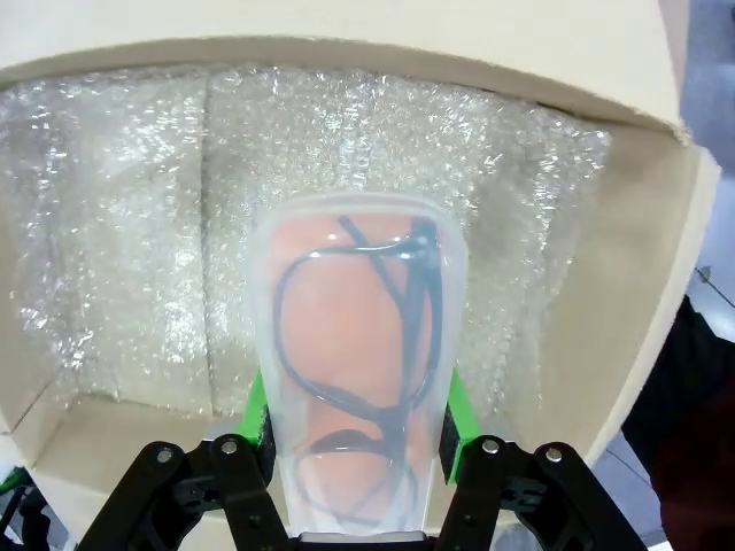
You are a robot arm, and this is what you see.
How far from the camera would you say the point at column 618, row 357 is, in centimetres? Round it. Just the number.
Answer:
18
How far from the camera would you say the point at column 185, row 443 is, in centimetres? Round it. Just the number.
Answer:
26
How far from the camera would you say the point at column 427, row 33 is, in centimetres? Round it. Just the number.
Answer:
12
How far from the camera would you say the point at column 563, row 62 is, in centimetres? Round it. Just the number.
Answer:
12
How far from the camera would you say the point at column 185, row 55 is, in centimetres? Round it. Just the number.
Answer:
15
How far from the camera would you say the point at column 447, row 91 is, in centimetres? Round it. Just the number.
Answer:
20
